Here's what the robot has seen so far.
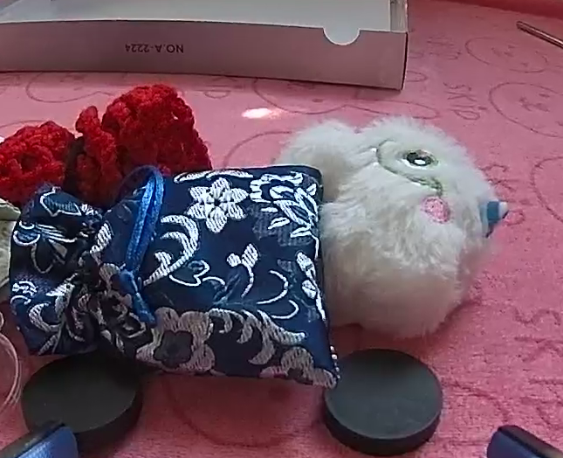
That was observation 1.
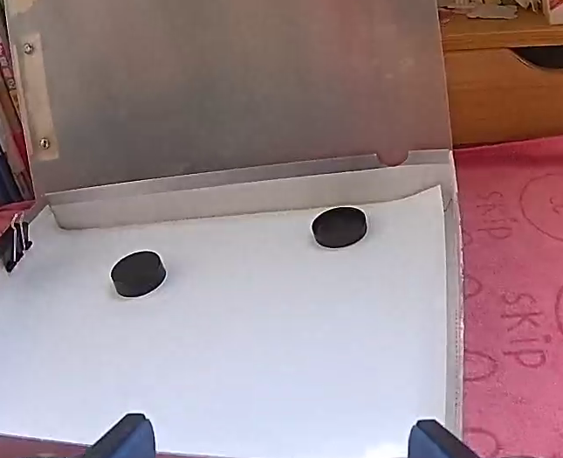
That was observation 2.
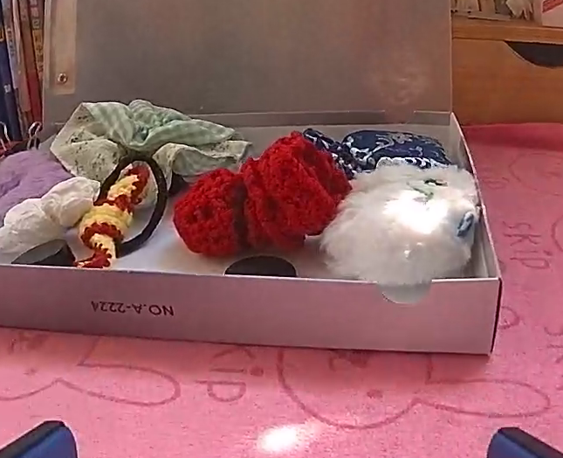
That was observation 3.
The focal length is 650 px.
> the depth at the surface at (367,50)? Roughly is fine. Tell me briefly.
The surface at (367,50) sits 45 centimetres from the camera.
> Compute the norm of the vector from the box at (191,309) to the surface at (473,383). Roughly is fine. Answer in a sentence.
Measured point to point, the box at (191,309) and the surface at (473,383) are 11 centimetres apart.
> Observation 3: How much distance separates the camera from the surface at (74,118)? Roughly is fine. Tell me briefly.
The surface at (74,118) sits 41 centimetres from the camera.
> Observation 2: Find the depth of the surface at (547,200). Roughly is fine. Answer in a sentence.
The distance from the camera to the surface at (547,200) is 39 centimetres.
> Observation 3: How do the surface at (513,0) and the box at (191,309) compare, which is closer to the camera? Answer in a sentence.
When the surface at (513,0) and the box at (191,309) are compared by distance to the camera, the closer is the box at (191,309).
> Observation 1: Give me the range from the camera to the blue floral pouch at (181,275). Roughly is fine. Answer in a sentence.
Relative to the camera, the blue floral pouch at (181,275) sits at a depth of 17 centimetres.
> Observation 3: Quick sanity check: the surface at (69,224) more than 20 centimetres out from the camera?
yes
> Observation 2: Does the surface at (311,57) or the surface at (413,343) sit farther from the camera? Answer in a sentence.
Between the surface at (413,343) and the surface at (311,57), the one that lies farther from the camera is the surface at (311,57).
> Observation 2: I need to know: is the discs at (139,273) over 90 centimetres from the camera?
no
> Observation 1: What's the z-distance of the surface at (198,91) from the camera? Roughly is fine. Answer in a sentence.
The surface at (198,91) appears at a camera distance of 36 centimetres.
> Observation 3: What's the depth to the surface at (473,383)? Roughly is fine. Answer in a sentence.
The z-distance from the camera to the surface at (473,383) is 23 centimetres.
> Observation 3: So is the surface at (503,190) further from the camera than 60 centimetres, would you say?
no
